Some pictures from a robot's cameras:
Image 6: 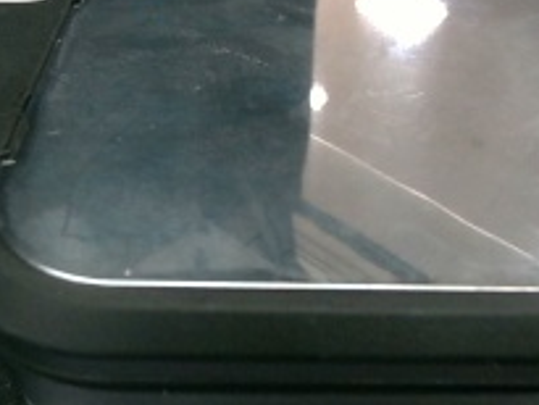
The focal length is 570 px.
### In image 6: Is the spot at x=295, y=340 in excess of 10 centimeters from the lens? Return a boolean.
False

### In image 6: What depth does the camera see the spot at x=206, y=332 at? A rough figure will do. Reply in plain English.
Close to 5 centimeters.

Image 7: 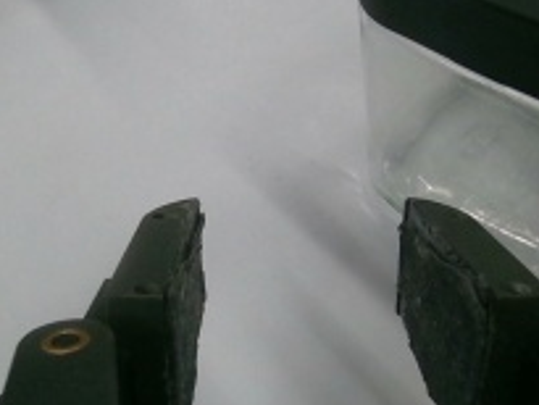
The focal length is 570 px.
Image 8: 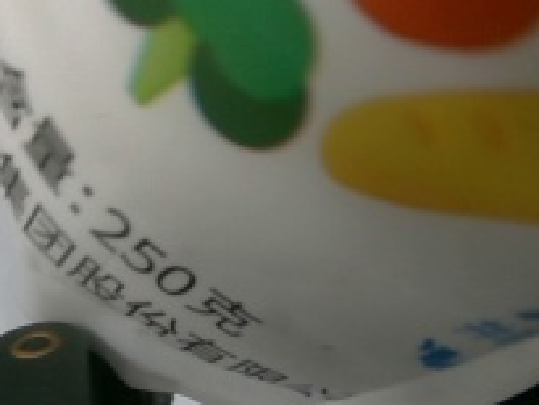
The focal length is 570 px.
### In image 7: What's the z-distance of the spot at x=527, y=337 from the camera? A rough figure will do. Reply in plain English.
Estimated at 7 centimeters.

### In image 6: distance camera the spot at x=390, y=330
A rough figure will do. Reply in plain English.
Depth: 5 centimeters.

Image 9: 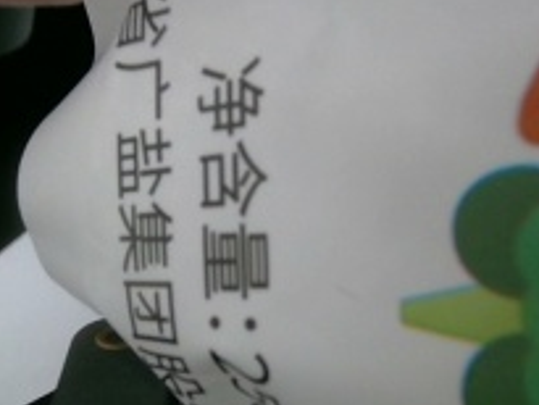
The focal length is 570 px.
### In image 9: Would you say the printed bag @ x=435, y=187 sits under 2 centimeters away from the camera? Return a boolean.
False

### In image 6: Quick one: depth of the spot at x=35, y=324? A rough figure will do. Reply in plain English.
Roughly 5 centimeters from the viewpoint.

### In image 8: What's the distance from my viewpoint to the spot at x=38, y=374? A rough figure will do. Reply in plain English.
The camera is 6 centimeters from the spot at x=38, y=374.

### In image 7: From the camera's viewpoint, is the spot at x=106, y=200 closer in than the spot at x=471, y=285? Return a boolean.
False

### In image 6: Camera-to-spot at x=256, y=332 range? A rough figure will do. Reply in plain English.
Somewhere near 5 centimeters.

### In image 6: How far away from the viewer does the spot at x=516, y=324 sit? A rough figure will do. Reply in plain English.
5 centimeters.

